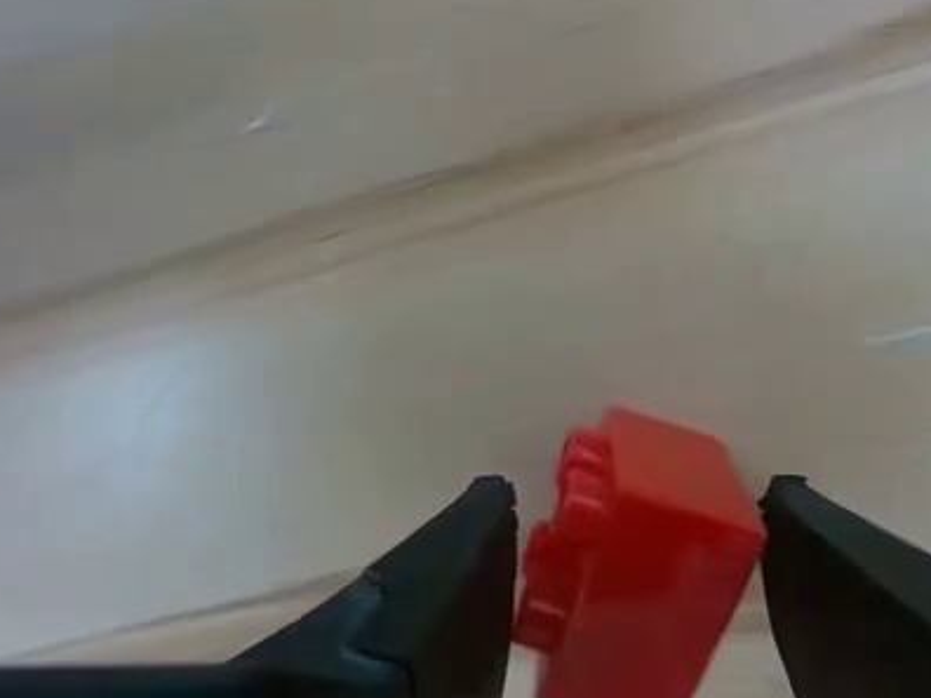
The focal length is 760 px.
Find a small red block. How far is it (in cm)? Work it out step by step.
Location: (635, 567)
Opposite edges: (533, 533), (735, 609)
Size in the image = sqrt((735 - 533)**2 + (609 - 533)**2) = 216 px
Real size ~ 2.7 cm
Depth = focal length * real size / size in the image = 760 * 2.7 / 216 = 9.5 cm
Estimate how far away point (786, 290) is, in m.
0.113
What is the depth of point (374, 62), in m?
0.104
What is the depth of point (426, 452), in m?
0.120
